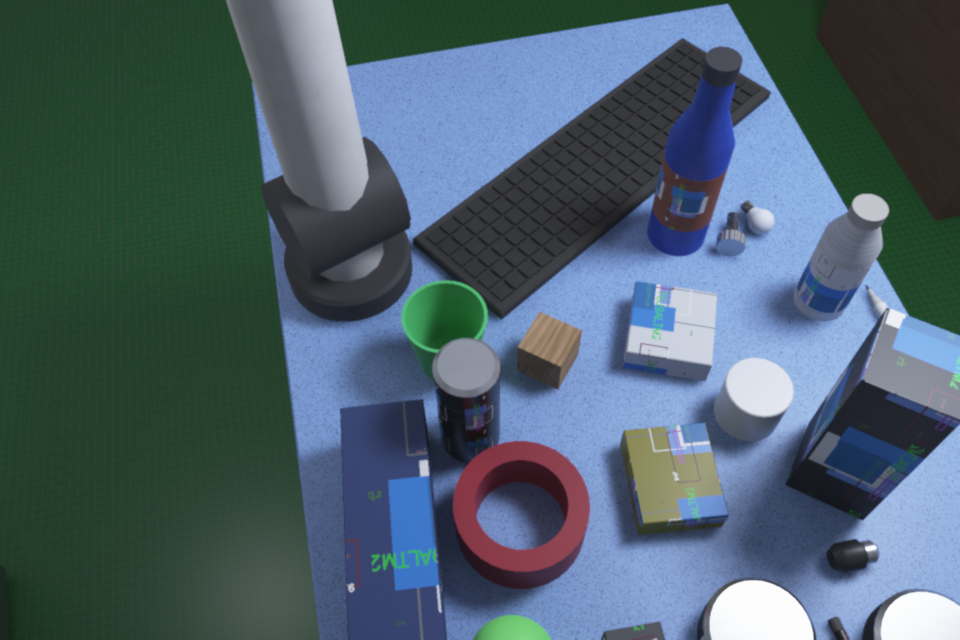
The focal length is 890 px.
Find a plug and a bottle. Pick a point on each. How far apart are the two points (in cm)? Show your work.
Plug: at (852, 555), depth ≈ 71.3 cm
Bottle: at (842, 259), depth ≈ 78.2 cm
Difference across the image ≈ 24.4 cm
Depth difference = 78.2 − 71.3 = 6.9 cm
Straight-line distance = √(difference across the image² + depth difference²) = √(24.4² + 6.9²) = 25.4 cm
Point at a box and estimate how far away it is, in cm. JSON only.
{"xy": [881, 415], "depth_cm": 62.9}
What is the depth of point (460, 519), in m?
0.709
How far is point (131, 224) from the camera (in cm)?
194.0
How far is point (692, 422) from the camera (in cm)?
80.5
